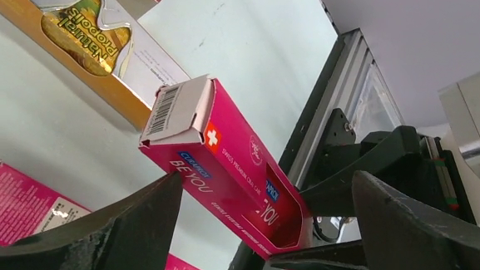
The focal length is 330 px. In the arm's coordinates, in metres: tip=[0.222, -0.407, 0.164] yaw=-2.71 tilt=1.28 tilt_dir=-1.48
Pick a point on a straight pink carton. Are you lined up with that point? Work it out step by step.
Straight pink carton: pixel (34, 208)
Where the gripper would land if lowered straight down: (242, 181)
Gap right in the picture ~ -0.060 m
Gap up in the picture ~ -0.012 m
Picture right, in the arm's axes = (cos(yaw), sin(yaw)) = (cos(-2.71), sin(-2.71)) = (-0.908, -0.418)
Picture up, in the arm's axes = (-sin(yaw), cos(yaw)) = (0.418, -0.908)
Move = gap right * picture right + gap up * picture up = -0.060 * (-0.908, -0.418) + (-0.012) * (0.418, -0.908) = (0.049, 0.036) m
Target = tip + move = (0.222, -0.407) + (0.049, 0.036) = (0.271, -0.371) m
Length of the move = sqrt(0.049**2 + 0.036**2) = 0.061 m
Lined up (within 0.02 m)? 0.061 >= 0.02, so no
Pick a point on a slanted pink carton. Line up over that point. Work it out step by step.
Slanted pink carton: pixel (196, 134)
Where the gripper would land if lowered straight down: (242, 181)
Gap right in the picture ~ -0.038 m
Gap up in the picture ~ 0.014 m
Picture right, in the arm's axes = (cos(yaw), sin(yaw)) = (cos(-2.71), sin(-2.71)) = (-0.908, -0.418)
Picture up, in the arm's axes = (-sin(yaw), cos(yaw)) = (0.418, -0.908)
Move = gap right * picture right + gap up * picture up = -0.038 * (-0.908, -0.418) + 0.014 * (0.418, -0.908) = (0.040, 0.003) m
Target = tip + move = (0.222, -0.407) + (0.040, 0.003) = (0.262, -0.404) m
Length of the move = sqrt(0.040**2 + 0.003**2) = 0.040 m
Already lined up (within 0.02 m)? 0.040 >= 0.02, so no
